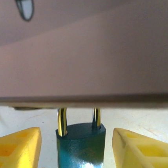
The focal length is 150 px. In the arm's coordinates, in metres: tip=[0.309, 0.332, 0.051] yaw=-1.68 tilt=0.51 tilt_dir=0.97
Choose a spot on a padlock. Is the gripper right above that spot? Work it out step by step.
Padlock: at (80, 151)
Where the gripper would land: (76, 135)
Offset right in the image ≈ 0.007 m
Offset up in the image ≈ -0.001 m
Image right, in the arm's axes = (cos(yaw), sin(yaw)) = (cos(-1.68), sin(-1.68)) = (-0.109, -0.994)
Image up, in the arm's axes = (-sin(yaw), cos(yaw)) = (0.994, -0.109)
Move = offset right · image right + offset up · image up = 0.007 · (-0.109, -0.994) + (-0.001) · (0.994, -0.109) = (-0.002, -0.007) m
New position = tip + move = (0.309, 0.332) + (-0.002, -0.007) = (0.307, 0.325) m
Distance to move = √((-0.002)² + (-0.007)²) = 0.007 m
Lined up (within 0.02 m)? 0.007 < 0.02, so yes
